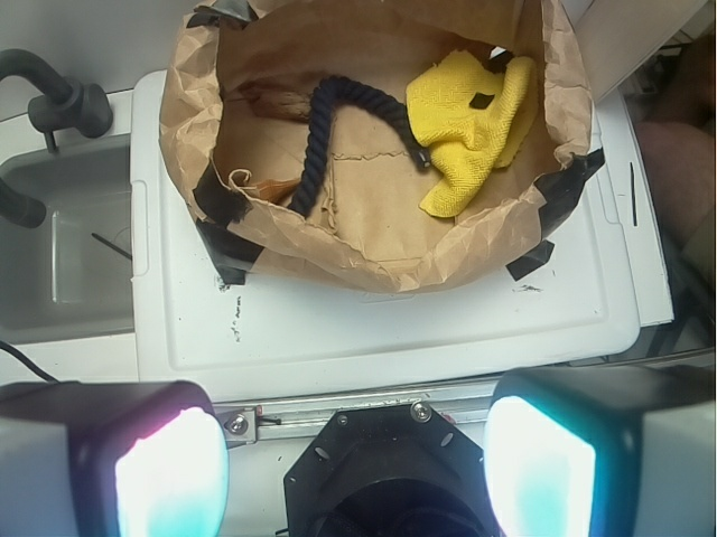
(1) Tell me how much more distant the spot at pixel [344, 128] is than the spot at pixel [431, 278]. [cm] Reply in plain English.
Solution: Compared with the spot at pixel [431, 278], the spot at pixel [344, 128] is farther from the lens by 13.9 cm.
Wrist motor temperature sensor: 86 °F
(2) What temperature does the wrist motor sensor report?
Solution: 86 °F
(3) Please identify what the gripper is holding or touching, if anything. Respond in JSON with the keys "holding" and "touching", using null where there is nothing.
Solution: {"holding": null, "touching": null}
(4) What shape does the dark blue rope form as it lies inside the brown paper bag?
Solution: A curved arch
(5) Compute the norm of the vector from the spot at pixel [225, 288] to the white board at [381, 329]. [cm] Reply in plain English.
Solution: The 3D distance between the spot at pixel [225, 288] and the white board at [381, 329] comes to 13.2 cm.
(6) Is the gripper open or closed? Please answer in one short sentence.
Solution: The gripper is open.
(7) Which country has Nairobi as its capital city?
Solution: Kenya
